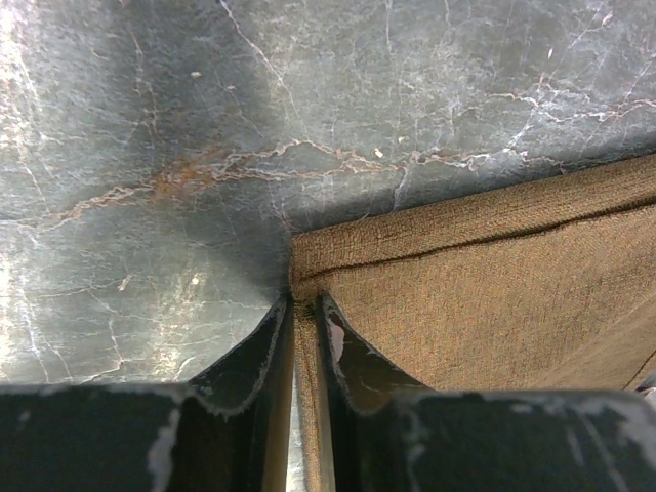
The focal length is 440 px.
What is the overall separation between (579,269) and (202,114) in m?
0.165

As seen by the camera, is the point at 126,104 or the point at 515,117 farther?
the point at 515,117

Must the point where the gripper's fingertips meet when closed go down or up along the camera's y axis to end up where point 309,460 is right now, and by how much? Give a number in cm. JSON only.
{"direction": "down", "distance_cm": 8.7}

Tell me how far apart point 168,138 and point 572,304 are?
192 millimetres

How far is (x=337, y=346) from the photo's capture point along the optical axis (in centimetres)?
9.7

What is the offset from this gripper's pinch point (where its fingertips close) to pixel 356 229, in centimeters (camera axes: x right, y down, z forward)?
(1.7, -2.4, -1.5)

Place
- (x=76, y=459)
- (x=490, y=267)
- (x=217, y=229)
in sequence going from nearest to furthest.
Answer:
(x=76, y=459) → (x=217, y=229) → (x=490, y=267)

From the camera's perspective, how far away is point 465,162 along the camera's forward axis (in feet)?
0.439

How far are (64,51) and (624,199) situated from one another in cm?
18.0

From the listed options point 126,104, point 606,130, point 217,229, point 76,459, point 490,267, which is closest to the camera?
point 76,459

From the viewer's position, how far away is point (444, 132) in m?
0.124

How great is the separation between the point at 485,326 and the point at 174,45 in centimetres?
16.7

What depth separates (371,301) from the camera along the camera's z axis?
159 mm

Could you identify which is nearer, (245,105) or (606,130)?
(245,105)

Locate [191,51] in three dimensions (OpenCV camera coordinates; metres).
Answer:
(-0.028, -0.039, 0.089)

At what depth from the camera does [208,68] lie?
0.301ft

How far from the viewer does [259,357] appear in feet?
0.297

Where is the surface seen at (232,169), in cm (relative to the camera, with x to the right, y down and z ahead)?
(-2.4, -1.9, 10.9)

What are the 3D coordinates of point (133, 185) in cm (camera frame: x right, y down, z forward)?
(-4.6, -1.5, 10.3)

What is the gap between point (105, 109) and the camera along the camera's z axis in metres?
0.090

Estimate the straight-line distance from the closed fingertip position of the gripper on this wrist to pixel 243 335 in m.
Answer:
0.025

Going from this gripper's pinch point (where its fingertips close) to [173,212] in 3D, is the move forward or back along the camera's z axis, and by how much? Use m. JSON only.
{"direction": "back", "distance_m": 0.037}

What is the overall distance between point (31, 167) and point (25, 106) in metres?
0.014

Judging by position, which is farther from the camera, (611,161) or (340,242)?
(611,161)

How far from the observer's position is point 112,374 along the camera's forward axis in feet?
0.476

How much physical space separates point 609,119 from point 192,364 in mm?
159

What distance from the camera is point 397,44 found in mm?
102
